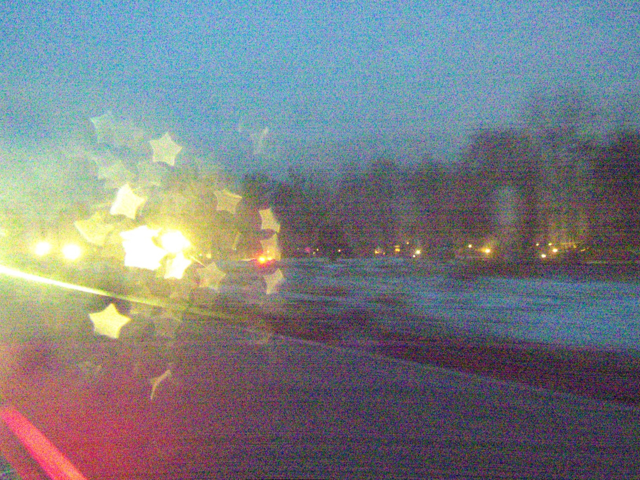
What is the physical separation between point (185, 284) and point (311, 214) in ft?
213

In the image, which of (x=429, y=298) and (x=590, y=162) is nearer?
(x=429, y=298)

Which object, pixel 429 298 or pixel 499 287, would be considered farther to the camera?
pixel 499 287

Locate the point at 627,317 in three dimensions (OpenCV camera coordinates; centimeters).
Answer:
(483, 118, 667)

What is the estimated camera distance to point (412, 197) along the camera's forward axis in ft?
212

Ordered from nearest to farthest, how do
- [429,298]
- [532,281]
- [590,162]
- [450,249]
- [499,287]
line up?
[429,298], [499,287], [532,281], [590,162], [450,249]

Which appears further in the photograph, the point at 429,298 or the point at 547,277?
the point at 547,277

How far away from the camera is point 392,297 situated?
838 centimetres

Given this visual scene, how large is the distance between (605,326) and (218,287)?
890 centimetres

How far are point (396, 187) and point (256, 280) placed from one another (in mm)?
54631

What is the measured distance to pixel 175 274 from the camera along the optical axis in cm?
1640

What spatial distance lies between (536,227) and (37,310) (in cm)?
2997

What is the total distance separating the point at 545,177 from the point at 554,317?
22.4m

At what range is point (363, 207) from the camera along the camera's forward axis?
2603 inches

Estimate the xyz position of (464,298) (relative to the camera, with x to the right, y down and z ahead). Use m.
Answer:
(2.89, 1.14, 8.23)

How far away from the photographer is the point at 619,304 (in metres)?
7.89

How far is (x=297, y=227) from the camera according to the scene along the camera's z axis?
262 feet

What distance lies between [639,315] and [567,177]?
24940 millimetres

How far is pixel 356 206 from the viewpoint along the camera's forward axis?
6766cm

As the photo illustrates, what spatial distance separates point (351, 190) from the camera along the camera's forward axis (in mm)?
66663

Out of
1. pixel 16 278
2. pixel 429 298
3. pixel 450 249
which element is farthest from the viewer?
pixel 450 249

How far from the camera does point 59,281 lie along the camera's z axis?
14.3 m

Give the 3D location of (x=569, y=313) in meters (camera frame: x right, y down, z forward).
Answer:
(4.27, 1.23, 7.20)
